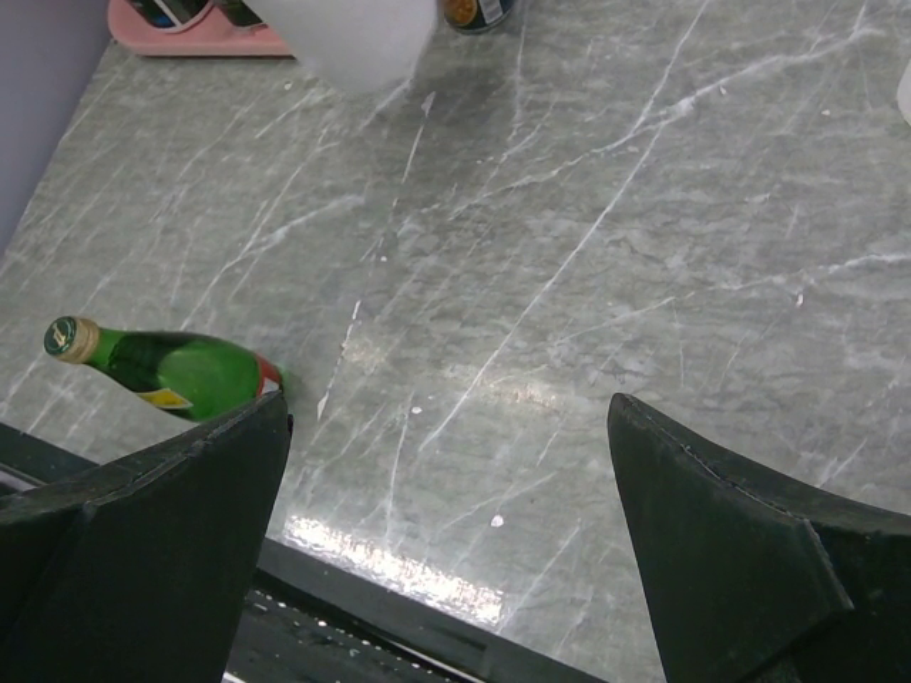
1. Would the bottle near (197,377) have to shift left in the image to move horizontally toward the paper towel roll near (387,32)?
no
2. If the gripper pushed the paper towel roll sideways away from itself, which way would the paper towel roll slide, right or left, from the camera's view?
left
3. Would swinging the camera left bring the bottle near (197,377) closer to the middle of the image?
yes
